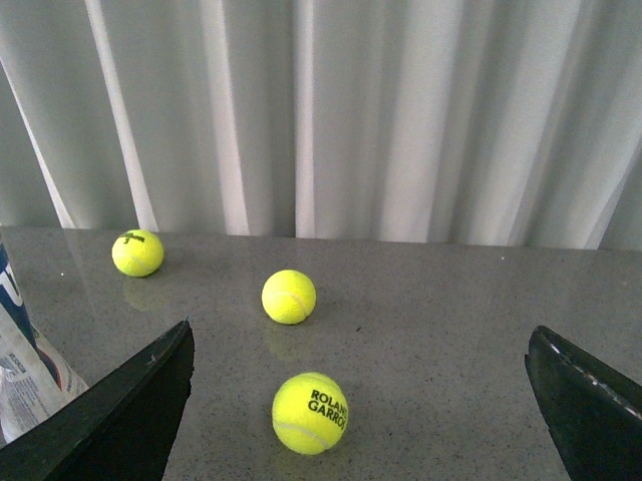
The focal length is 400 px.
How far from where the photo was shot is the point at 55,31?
1.888 feet

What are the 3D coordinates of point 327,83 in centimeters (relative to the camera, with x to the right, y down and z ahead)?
(0.9, -23.5, 57.9)

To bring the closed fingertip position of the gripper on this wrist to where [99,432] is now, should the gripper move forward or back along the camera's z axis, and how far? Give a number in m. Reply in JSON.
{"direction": "back", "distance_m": 0.036}

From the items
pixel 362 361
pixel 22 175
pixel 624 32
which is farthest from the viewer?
pixel 22 175

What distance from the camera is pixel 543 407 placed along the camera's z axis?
93 mm

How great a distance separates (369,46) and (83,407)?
0.61 m

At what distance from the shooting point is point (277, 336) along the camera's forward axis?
1.640 ft

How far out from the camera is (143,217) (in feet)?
2.35

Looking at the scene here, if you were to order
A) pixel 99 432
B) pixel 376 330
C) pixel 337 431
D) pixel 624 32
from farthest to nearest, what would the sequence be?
1. pixel 624 32
2. pixel 376 330
3. pixel 337 431
4. pixel 99 432

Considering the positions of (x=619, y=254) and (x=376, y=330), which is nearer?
(x=376, y=330)

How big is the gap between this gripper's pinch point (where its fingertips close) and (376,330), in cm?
42.7

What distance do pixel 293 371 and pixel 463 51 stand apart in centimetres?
50.0

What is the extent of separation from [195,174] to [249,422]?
1.514ft

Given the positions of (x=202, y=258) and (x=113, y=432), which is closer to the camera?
(x=113, y=432)

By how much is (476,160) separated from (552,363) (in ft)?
2.12

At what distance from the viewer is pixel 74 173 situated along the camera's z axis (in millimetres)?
681

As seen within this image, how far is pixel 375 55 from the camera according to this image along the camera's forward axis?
586 millimetres

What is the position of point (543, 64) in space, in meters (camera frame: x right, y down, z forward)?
(0.311, -0.254, 0.555)

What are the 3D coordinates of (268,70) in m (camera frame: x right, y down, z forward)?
(-0.080, -0.264, 0.600)

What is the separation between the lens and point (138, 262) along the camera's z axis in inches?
22.60

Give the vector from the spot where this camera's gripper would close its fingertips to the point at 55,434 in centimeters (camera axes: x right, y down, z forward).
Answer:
(-5.0, 0.7, -3.8)

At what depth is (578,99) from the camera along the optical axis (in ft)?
2.01

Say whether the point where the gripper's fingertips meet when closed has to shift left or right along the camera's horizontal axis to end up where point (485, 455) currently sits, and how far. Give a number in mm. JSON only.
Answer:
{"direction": "right", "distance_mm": 143}

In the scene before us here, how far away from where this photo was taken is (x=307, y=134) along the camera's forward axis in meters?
0.62

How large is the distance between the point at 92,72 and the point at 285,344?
50.2 cm

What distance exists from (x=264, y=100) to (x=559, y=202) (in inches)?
21.47

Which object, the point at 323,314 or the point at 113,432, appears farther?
the point at 323,314
